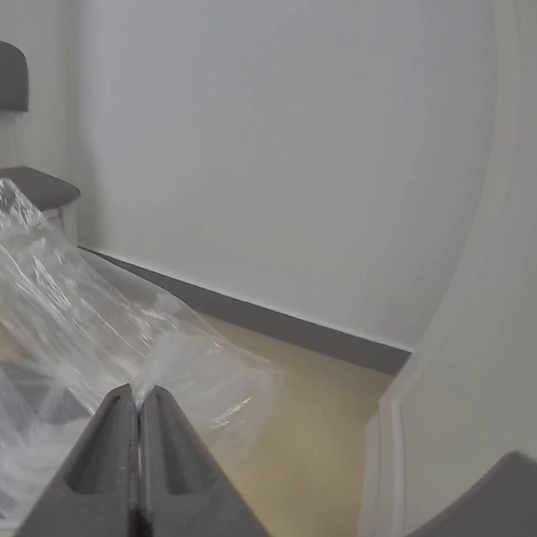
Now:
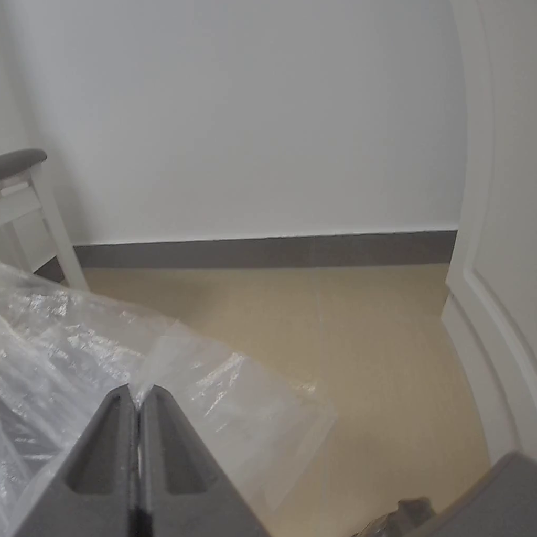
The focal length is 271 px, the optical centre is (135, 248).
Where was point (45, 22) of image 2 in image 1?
[114, 36]
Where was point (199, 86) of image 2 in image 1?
[234, 155]
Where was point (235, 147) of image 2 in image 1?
[246, 219]
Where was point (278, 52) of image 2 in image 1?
[314, 151]
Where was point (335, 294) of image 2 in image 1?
[286, 371]
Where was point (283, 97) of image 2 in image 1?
[304, 193]
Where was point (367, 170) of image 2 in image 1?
[353, 278]
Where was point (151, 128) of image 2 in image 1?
[179, 174]
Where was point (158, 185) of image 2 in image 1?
[169, 224]
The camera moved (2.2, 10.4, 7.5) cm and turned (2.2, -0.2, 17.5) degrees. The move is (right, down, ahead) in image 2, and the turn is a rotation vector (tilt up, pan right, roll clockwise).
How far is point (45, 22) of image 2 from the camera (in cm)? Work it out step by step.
Same point in image 1: (114, 36)
Lens distortion: too large to triangulate
Depth by eye: about 61.9 cm
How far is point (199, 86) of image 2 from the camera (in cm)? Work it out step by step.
Same point in image 1: (234, 155)
Lens distortion: too large to triangulate
Depth by eye: about 56.2 cm
